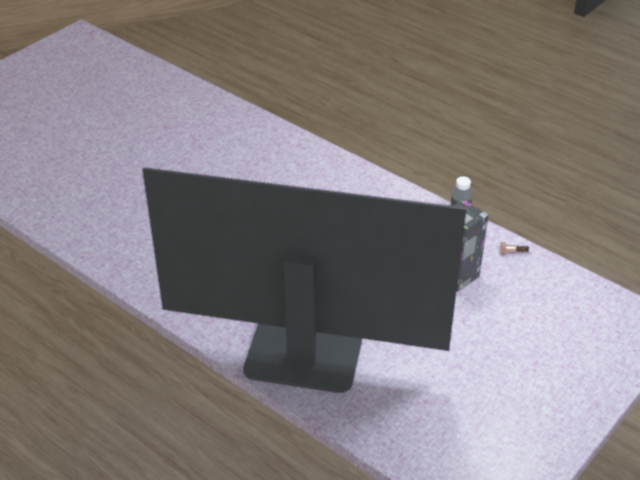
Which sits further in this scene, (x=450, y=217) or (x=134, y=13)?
(x=134, y=13)

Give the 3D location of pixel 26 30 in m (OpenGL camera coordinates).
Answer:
(-1.188, 0.848, -4.228)

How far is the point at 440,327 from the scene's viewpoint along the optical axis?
196.8 centimetres

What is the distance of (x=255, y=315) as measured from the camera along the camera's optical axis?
204.7cm

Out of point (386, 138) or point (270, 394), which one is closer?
point (270, 394)

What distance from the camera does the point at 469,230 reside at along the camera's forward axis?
2.130 m

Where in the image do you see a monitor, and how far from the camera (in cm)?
[305,270], 190.2 cm

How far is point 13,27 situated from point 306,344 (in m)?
2.694

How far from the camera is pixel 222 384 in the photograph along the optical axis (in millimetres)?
2930

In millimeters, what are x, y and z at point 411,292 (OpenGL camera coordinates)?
(168, -97, -1923)

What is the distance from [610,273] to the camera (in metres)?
3.265

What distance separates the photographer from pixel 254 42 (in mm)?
4291

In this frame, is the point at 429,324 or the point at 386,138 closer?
the point at 429,324

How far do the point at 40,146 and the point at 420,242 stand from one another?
3.955 feet

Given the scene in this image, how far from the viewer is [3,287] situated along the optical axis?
322.0cm

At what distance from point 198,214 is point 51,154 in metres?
0.850

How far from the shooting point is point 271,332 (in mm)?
2136

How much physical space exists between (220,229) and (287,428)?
104.9 centimetres
